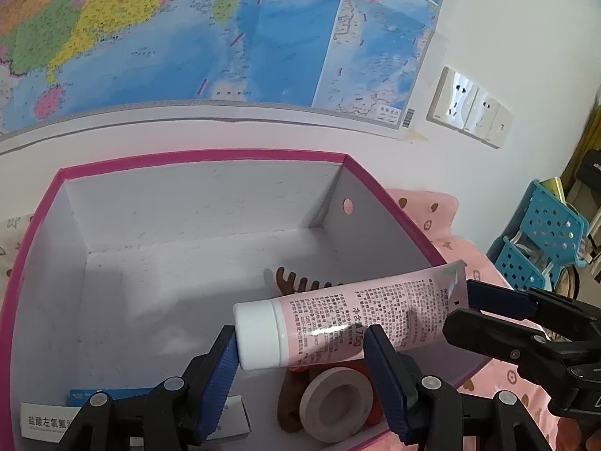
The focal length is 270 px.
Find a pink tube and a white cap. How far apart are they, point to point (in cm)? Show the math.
Pink tube: pixel (320, 325), depth ≈ 11.9 cm
White cap: pixel (259, 337), depth ≈ 11.0 cm
Difference across the image ≈ 2.6 cm
Depth difference = 11.9 − 11.0 = 0.9 cm
Straight-line distance = √(difference across the image² + depth difference²) = √(2.6² + 0.9²) = 2.8 cm
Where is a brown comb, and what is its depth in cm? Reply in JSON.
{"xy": [286, 285], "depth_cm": 24.9}
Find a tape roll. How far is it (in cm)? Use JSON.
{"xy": [335, 405], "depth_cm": 18.9}
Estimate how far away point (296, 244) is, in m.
0.315
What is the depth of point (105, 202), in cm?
20.1
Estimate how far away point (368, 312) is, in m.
0.129
